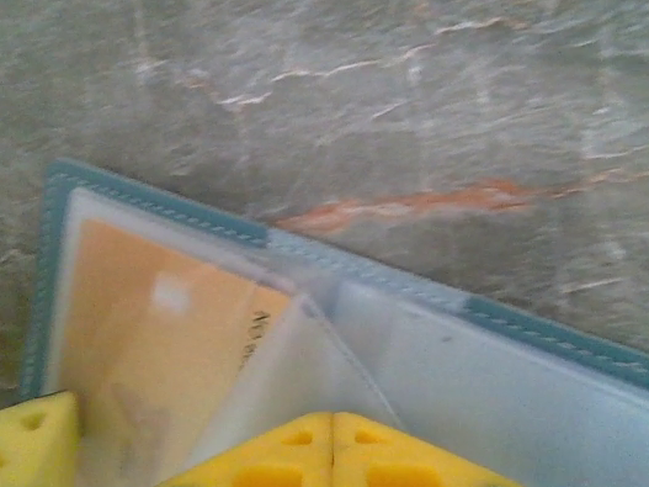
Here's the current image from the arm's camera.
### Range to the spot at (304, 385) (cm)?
around 9.8cm

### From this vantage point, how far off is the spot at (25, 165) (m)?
around 0.128m

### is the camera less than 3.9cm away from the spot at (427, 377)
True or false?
false

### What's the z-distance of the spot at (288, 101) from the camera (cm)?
around 10.3cm

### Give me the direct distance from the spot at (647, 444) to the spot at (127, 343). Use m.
around 0.106m

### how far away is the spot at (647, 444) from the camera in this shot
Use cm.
around 8.2cm

